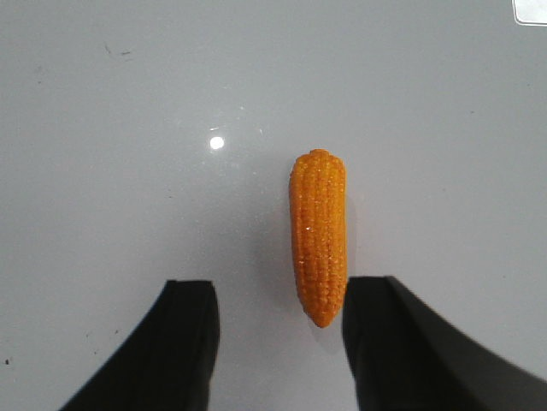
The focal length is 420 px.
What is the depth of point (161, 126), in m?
0.41
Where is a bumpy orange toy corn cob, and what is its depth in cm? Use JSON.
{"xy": [318, 241], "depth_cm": 31.0}
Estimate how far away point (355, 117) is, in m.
0.40
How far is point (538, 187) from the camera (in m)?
0.36
